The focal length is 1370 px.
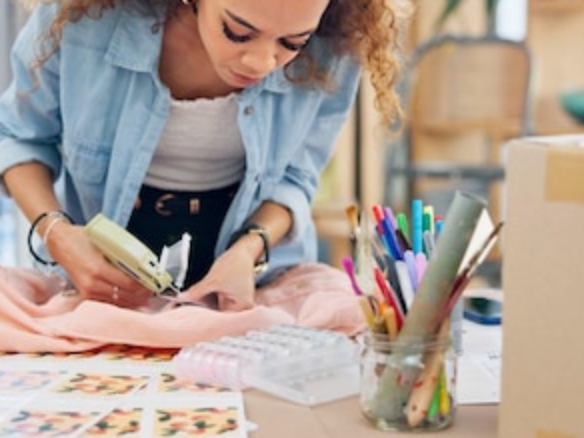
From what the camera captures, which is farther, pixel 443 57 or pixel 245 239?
pixel 443 57

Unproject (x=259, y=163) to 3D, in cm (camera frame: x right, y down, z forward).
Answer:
(-4, -7, 180)

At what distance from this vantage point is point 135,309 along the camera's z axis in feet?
5.20

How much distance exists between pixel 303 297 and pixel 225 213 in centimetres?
27

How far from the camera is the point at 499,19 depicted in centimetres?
486

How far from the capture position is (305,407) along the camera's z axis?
1.26m

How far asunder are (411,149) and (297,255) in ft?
9.08

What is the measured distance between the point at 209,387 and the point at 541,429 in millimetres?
346

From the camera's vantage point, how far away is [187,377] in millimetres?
1330

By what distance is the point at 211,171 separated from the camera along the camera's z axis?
1850 millimetres

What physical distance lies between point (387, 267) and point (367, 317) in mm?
58

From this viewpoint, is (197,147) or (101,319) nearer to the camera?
(101,319)

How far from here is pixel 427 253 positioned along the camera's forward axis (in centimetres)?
131

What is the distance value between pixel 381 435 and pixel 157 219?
728 mm

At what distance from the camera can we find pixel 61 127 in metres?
1.85

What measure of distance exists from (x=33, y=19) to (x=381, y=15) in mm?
460

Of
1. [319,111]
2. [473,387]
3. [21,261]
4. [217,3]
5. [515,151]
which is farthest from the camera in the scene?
[21,261]

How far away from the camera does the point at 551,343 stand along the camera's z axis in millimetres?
1092

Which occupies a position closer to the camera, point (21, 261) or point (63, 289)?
point (63, 289)

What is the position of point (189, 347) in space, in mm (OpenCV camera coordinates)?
(-106, 132, 1408)

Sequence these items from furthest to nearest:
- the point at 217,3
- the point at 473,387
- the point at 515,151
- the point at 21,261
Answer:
the point at 21,261 > the point at 217,3 > the point at 473,387 > the point at 515,151

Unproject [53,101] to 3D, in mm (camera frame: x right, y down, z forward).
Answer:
(-318, -157, 1804)

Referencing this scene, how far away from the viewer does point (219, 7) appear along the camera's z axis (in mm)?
1594
